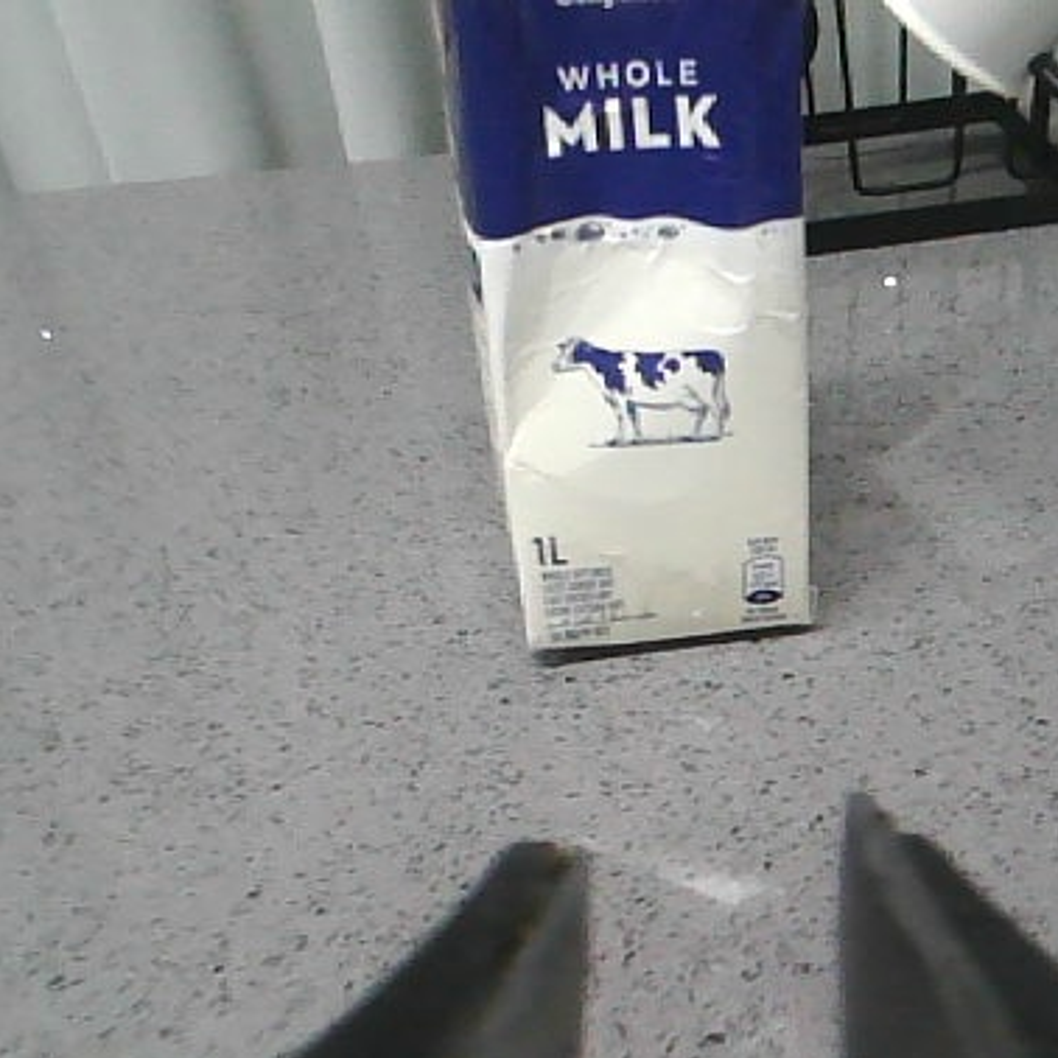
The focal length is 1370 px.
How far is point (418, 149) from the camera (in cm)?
68.3
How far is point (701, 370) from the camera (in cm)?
30.6
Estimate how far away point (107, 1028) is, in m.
0.272
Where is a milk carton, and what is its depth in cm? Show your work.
Pixel: (619, 127)
Opposite edges: (476, 325), (800, 320)
Span in the image = √((800 - 476)² + (325 - 320)²) = 324 px
Physical span ≈ 7.1 cm
Distance from the camera = focal length · physical span / span in the image = 1370 · 7.1 / 324 = 30.0 cm
